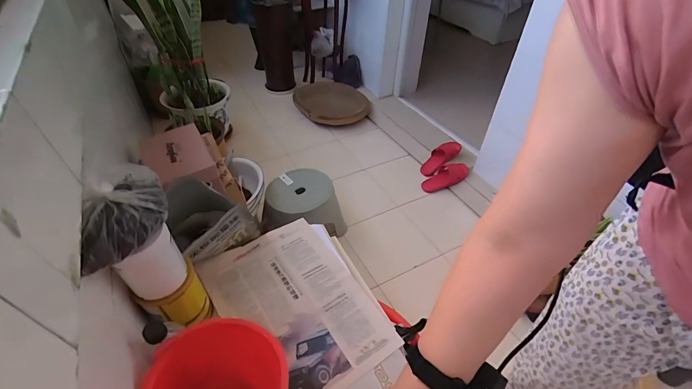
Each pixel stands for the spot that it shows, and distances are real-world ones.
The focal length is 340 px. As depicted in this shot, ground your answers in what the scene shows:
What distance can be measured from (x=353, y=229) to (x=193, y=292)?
873 millimetres

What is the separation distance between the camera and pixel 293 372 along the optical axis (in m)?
0.62

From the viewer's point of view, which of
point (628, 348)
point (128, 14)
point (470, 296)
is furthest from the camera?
point (128, 14)

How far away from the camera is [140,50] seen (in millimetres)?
2016

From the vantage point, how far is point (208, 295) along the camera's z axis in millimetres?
688

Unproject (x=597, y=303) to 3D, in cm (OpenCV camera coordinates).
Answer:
(35.6, 15.4, 47.8)

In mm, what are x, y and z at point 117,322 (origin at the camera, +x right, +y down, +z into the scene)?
(-332, 186, 490)

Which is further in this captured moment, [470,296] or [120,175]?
[120,175]

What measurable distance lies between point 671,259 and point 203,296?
722 mm

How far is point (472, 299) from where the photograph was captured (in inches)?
13.35

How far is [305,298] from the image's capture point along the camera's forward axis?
2.334ft

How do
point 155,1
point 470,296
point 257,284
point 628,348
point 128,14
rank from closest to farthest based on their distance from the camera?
point 470,296, point 628,348, point 257,284, point 155,1, point 128,14

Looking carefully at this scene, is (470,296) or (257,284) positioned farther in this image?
(257,284)

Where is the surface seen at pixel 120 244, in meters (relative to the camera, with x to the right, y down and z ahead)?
(-0.297, 0.066, 0.445)

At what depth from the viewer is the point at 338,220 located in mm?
1357

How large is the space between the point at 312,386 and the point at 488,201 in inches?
49.31

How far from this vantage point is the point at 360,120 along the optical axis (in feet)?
7.03

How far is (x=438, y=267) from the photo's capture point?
4.234ft

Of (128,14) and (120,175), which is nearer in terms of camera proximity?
(120,175)

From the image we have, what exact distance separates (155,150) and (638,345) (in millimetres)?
1108

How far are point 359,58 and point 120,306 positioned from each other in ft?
7.53

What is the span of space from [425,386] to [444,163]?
149.8 cm

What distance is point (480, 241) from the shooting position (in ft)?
1.11
